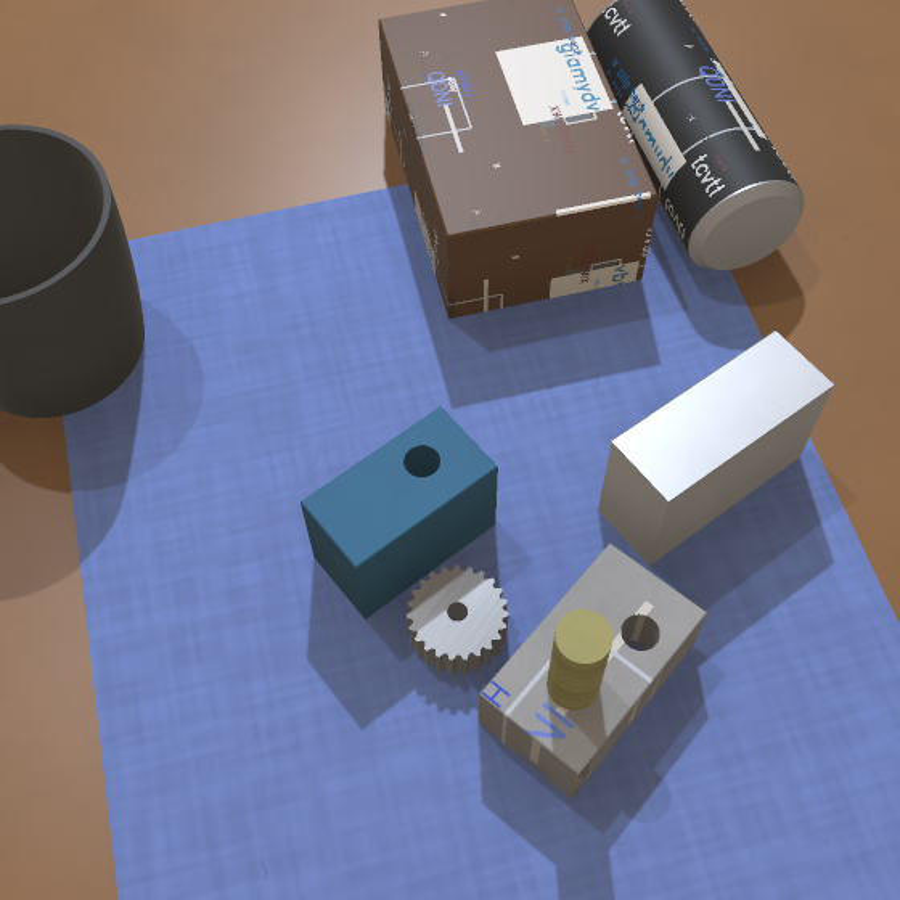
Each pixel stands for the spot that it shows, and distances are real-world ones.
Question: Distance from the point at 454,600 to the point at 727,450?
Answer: 112 millimetres

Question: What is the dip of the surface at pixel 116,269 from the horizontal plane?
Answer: 88 degrees

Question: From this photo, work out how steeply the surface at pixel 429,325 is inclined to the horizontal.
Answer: 0 degrees

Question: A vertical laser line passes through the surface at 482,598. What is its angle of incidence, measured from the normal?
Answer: 0 degrees

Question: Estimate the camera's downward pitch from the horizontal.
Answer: 60 degrees

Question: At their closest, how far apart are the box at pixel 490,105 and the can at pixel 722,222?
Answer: 7 millimetres

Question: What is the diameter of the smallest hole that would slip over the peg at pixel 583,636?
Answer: 18 millimetres

